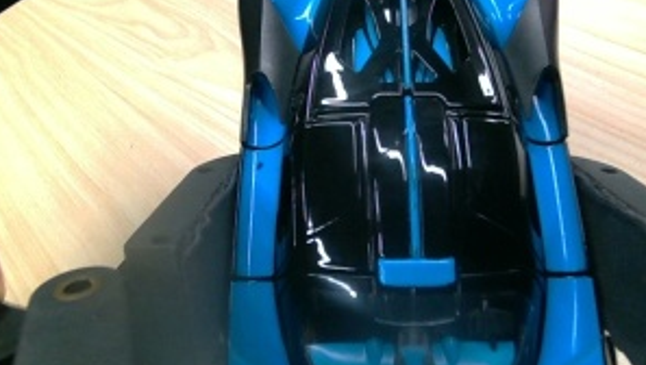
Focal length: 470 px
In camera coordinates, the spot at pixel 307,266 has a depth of 80 millimeters.
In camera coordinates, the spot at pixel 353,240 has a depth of 79 millimeters.
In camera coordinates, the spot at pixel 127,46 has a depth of 344 millimeters.
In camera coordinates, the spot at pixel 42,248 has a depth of 256 millimeters.
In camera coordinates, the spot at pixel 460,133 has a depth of 78 millimeters.
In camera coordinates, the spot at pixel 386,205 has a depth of 79 millimeters.
